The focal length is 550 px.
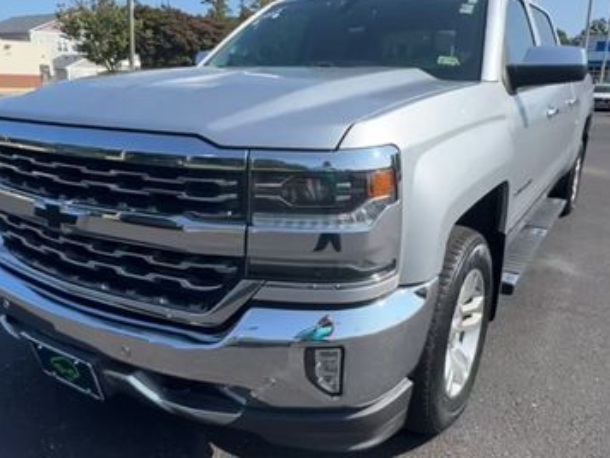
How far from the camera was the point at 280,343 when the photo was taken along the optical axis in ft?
5.33

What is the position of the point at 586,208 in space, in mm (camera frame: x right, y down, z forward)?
(3432, -257, 6853)

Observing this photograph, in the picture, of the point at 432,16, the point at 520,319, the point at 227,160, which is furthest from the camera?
the point at 520,319

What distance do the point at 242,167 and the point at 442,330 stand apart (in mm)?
992

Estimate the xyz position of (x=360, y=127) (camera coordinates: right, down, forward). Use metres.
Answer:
(0.16, -0.30, 1.62)

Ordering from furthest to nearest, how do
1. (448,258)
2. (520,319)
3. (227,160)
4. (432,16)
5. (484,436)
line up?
(520,319) → (432,16) → (484,436) → (448,258) → (227,160)

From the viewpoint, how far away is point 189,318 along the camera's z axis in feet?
5.71

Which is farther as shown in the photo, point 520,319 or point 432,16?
point 520,319

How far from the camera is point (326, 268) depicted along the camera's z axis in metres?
1.63

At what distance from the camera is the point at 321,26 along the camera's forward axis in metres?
3.29

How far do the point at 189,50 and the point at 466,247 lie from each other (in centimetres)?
5042

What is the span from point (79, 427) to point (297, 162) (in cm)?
175

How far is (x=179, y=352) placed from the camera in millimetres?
1721

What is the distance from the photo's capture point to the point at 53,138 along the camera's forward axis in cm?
190

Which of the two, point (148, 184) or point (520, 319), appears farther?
point (520, 319)

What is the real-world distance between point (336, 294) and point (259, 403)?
44cm

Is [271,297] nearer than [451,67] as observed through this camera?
Yes

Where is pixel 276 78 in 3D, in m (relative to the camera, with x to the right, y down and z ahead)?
(-0.12, -0.63, 2.28)

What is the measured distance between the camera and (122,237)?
1.80 metres

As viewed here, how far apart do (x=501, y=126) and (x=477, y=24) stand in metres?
0.67

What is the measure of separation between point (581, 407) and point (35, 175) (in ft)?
8.82

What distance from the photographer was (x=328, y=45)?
10.4 feet

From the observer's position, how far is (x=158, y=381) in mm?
1864
